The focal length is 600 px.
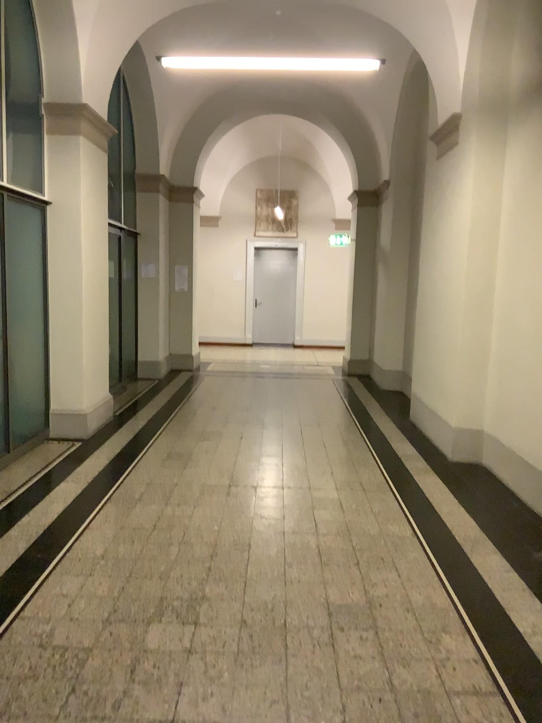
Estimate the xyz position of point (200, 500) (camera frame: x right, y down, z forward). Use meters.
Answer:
(-0.47, 1.00, 4.12)

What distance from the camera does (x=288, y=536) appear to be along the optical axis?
11.8 ft

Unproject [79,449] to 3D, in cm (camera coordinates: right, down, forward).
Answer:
(-157, 78, 497)

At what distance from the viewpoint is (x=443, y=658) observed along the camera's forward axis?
2480 mm

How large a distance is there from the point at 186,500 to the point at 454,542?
175 cm

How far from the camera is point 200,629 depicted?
8.64 ft

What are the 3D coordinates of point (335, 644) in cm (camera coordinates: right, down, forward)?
(28, 123, 256)

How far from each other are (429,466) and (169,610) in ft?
9.16

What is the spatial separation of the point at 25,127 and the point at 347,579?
4.22 meters

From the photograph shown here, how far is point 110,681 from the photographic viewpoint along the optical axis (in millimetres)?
2279

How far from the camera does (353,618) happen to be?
2.75 metres

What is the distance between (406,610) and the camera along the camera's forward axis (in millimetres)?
2842

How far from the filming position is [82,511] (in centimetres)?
388

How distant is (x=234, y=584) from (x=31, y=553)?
1167mm

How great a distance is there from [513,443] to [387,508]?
1263mm

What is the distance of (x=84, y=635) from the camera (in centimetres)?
257

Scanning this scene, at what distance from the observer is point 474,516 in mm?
3982
